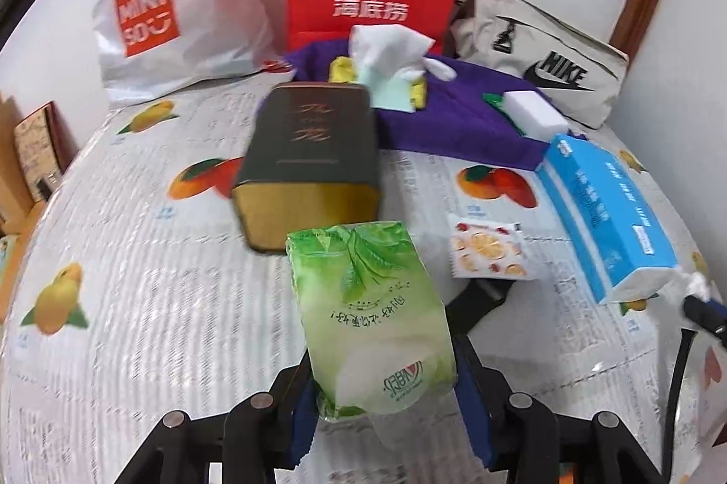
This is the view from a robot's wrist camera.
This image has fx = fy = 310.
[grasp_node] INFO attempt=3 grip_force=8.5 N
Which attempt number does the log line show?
The log line shows attempt 3.
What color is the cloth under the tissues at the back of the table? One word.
Purple
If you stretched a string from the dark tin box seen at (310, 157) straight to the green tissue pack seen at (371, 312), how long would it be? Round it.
Approximately 9 cm.
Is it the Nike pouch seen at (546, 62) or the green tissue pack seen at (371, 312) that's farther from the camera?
The Nike pouch.
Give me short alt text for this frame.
Robot gripper holding a green packet above a cluttered tabletop.
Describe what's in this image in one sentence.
A two-fingered black gripper holds a green and white packet over a table covered with a fruit-and-text print cloth, with boxes, bags and other items around it.
